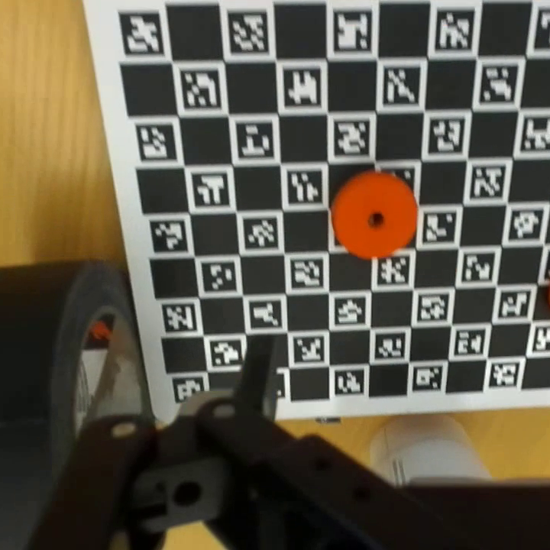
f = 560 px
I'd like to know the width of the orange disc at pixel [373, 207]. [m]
0.036 metres
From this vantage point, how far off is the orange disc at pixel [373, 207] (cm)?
23.5 centimetres
